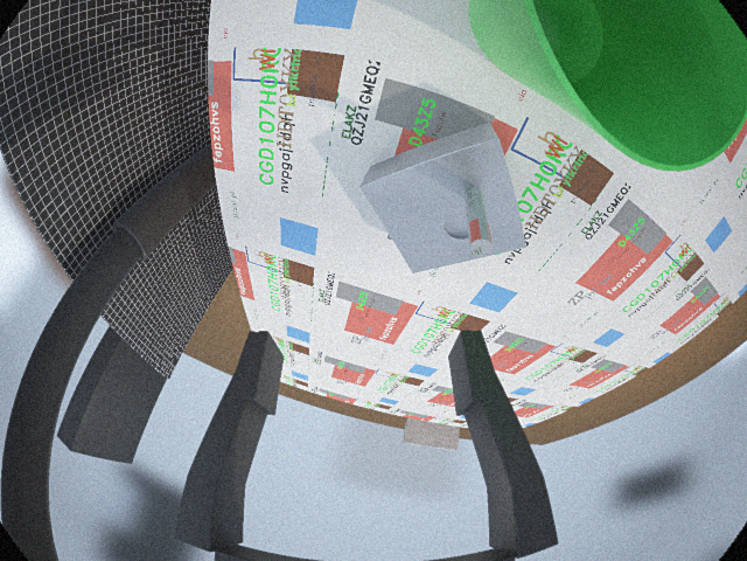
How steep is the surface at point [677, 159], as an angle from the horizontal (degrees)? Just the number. 89
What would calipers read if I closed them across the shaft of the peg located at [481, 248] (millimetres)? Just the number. 12
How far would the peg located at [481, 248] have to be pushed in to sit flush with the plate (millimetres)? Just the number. 55
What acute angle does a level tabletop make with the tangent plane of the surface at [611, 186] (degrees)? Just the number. 0
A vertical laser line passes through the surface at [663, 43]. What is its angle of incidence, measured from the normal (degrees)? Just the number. 89
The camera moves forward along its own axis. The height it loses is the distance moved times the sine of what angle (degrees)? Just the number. 40
